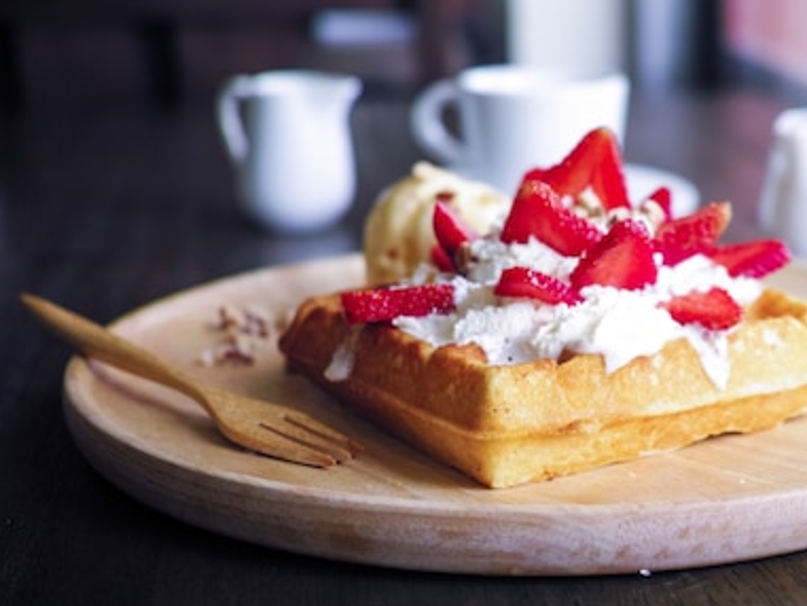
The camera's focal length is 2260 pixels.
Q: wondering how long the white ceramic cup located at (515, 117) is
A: 96 mm
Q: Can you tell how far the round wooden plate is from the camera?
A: 607 mm
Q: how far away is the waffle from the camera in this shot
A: 650 mm
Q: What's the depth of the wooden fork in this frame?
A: 676 mm
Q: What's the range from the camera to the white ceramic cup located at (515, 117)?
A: 994 mm
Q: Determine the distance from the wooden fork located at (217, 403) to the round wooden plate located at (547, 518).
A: 125 mm
